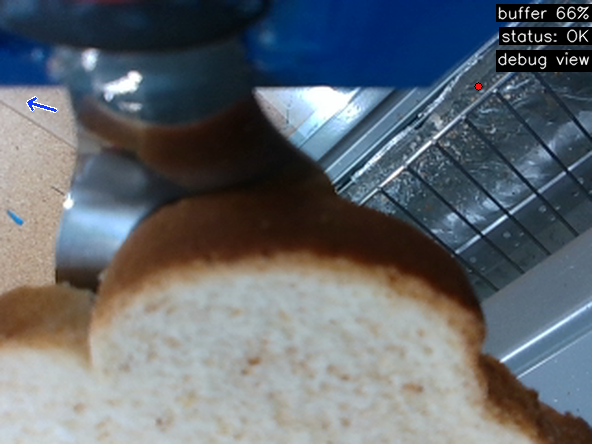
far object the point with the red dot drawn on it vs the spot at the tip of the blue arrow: spot at the tip of the blue arrow
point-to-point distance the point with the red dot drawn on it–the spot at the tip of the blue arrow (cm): 30.3
